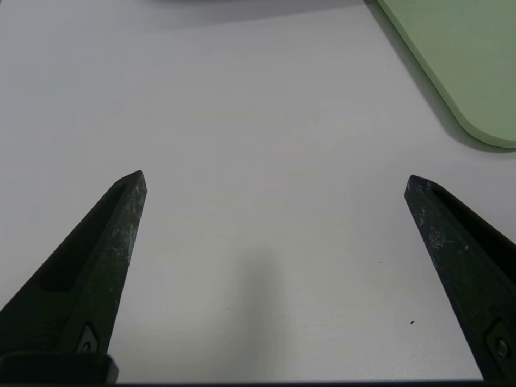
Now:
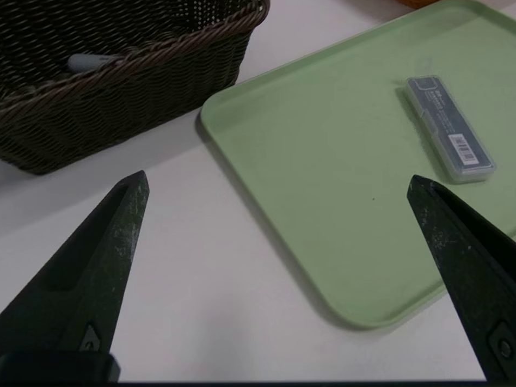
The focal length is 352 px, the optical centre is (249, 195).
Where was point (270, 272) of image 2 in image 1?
[412, 96]
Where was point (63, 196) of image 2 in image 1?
[242, 13]
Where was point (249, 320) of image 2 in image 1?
[386, 120]
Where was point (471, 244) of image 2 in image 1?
on the gripper
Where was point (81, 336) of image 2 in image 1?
on the gripper
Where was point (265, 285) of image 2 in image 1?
[405, 103]
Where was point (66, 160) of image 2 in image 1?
out of view
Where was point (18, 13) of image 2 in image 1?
out of view
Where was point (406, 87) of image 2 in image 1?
out of view
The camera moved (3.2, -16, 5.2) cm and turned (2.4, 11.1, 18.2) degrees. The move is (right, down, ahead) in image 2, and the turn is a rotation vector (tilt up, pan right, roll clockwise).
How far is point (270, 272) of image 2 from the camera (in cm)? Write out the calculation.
In image 1: (412, 96)
Lens distortion: small
Without the rotation = (412, 96) rotated by (-2.4, -11.1, -18.2) degrees = (302, 84)
Parallax in y = 84 - 272 = -188 px
Pixels from centre = 84 - 195 = -111 px
Depth = (focal length * move down - pixels from centre * move ahead) / parallax = (352 * (-16) - (-111) * 5.2) / (-188) = (-5632 - (-577.2)) / (-188) = -5054.8 / (-188) = 26.9 cm
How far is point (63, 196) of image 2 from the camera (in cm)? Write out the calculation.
In image 1: (242, 13)
Lens distortion: small
Without the rotation = (242, 13) rotated by (-2.4, -11.1, -18.2) degrees = (119, 47)
Parallax in y = 47 - 196 = -149 px
Pixels from centre = 47 - 195 = -148 px
Depth = (focal length * move down - pixels from centre * move ahead) / parallax = (352 * (-16) - (-148) * 5.2) / (-149) = (-5632 - (-769.6)) / (-149) = -4862.4 / (-149) = 32.6 cm
